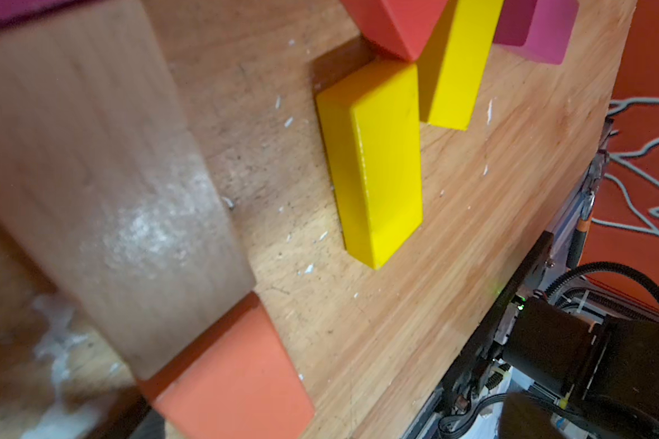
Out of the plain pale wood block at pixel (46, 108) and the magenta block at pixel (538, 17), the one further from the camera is the magenta block.
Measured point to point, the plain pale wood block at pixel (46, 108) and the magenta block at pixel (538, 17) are 17.2 centimeters apart.
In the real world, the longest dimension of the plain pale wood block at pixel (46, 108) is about 5.8 centimeters.
